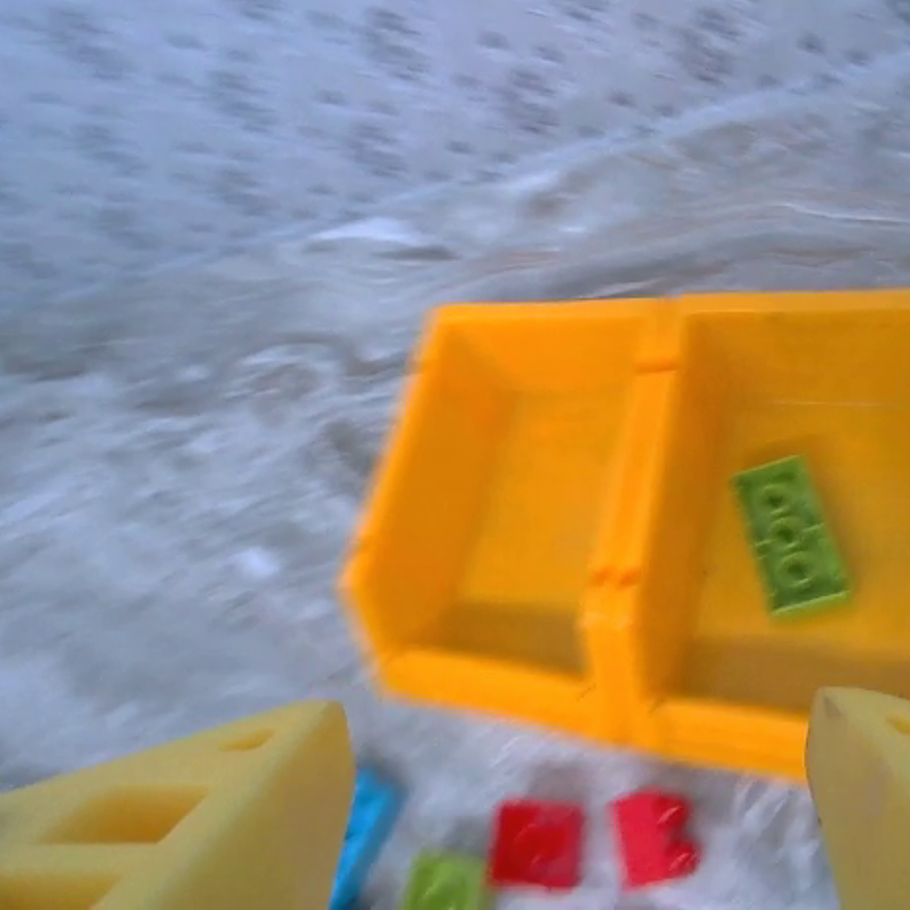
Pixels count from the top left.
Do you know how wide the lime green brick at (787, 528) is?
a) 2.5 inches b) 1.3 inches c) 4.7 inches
b) 1.3 inches

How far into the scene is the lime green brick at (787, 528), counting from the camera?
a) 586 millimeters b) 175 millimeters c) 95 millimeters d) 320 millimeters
d) 320 millimeters

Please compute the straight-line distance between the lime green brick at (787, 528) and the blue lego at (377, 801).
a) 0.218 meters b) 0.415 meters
a) 0.218 meters

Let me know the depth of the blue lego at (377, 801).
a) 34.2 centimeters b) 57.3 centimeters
a) 34.2 centimeters

